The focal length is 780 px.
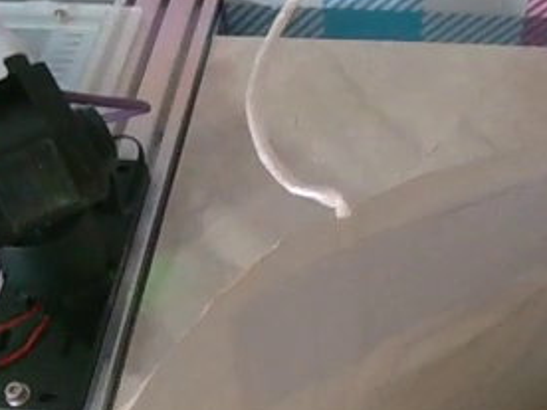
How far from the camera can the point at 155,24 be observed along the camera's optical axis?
26.73 inches

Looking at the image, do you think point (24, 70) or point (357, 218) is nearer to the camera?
point (357, 218)

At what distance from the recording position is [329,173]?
549 mm

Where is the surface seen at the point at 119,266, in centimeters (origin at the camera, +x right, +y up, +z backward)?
(-9.6, -3.9, -49.4)

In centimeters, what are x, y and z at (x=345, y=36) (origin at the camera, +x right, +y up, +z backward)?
(6.6, 15.0, -72.3)

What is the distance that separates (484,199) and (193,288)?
0.328 meters

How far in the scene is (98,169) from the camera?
40.4 cm

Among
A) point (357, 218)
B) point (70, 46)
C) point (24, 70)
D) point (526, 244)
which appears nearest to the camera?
point (357, 218)

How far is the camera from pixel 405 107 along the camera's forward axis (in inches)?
23.29

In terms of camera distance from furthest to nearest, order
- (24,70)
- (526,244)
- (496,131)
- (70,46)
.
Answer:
(70,46)
(496,131)
(24,70)
(526,244)

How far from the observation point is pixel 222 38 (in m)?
0.663

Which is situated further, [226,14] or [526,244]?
[226,14]

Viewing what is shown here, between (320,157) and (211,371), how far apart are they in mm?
408

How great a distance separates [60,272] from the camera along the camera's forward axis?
1.450 ft

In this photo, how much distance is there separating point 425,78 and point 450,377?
1.337ft

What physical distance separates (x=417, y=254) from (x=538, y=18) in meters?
0.557

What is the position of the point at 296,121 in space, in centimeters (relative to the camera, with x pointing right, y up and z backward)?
(1.8, 6.0, -58.7)

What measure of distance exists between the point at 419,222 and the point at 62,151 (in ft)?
0.828

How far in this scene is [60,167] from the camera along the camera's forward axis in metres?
0.390

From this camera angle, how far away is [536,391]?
11.56 inches

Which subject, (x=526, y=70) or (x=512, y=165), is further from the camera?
(x=526, y=70)

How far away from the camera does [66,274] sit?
0.446m

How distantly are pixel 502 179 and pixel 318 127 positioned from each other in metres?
0.404
